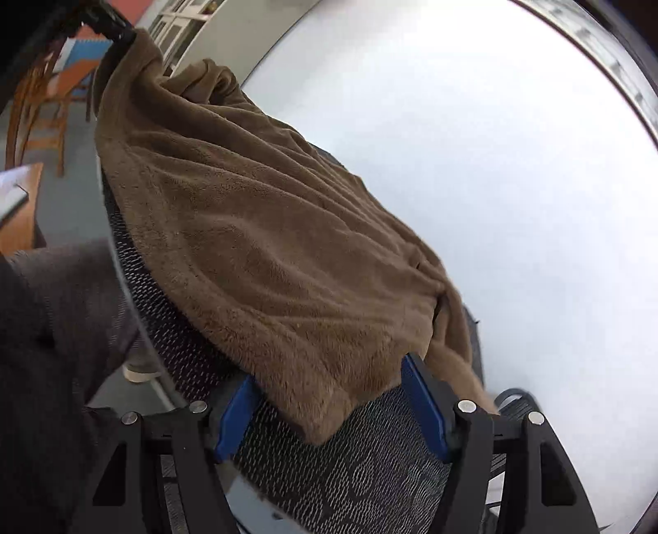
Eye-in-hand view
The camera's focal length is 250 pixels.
Operator: i need the depth for the spot at x=524, y=144
Robot: 53.4 cm
Operator: The spot at x=473, y=261 closer than 100 cm to the lens? Yes or no?
Robot: yes
Operator: Depth of the spot at x=459, y=426 from the viewer?
Robot: 6.4 cm
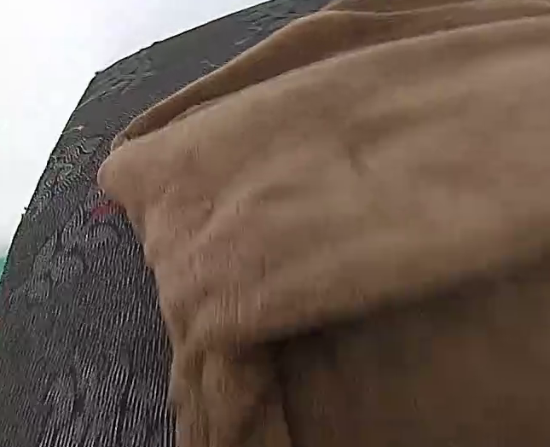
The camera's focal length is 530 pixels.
Operator: i need the depth for the spot at x=51, y=66
Robot: 56.3 cm
Operator: The spot at x=253, y=238 closer than 30 cm to the lens? Yes or no?
Robot: yes
Operator: Depth of the spot at x=408, y=54 from the viewer?
Robot: 25.4 cm
